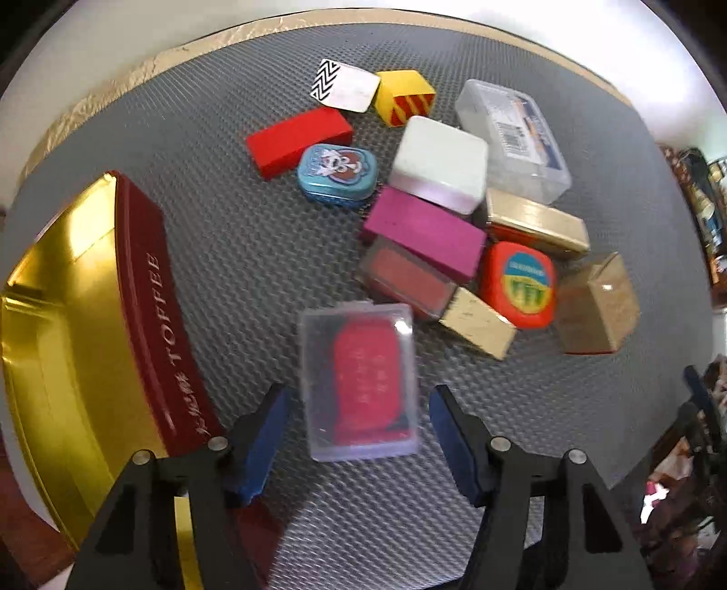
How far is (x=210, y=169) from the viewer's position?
0.182 meters

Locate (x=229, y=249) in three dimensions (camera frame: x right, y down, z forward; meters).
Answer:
(-0.090, -0.044, 0.176)

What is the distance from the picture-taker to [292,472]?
158 millimetres

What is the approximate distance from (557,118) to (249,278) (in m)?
0.364

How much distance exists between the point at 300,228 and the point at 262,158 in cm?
6.4

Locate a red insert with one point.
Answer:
(359, 381)

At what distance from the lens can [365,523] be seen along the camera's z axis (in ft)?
0.507

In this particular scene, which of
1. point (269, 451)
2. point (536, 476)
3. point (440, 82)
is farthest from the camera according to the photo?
point (440, 82)

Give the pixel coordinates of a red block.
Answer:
(297,141)

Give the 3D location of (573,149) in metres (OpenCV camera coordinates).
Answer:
(0.228, -0.173, 0.194)

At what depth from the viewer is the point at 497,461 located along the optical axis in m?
0.065

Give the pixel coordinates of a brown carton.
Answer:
(594, 304)

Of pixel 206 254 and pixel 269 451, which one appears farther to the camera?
pixel 206 254

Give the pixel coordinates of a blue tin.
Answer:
(336, 170)

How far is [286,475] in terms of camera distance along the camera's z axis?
0.158 m

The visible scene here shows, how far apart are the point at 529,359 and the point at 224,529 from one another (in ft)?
0.654

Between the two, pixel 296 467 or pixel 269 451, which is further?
pixel 296 467

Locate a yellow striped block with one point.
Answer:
[404,98]

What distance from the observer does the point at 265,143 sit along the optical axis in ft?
0.572

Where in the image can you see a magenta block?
(424, 231)

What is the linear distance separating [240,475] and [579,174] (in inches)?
13.23

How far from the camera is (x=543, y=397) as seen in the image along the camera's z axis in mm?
164

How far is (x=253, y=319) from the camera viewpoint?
171 millimetres
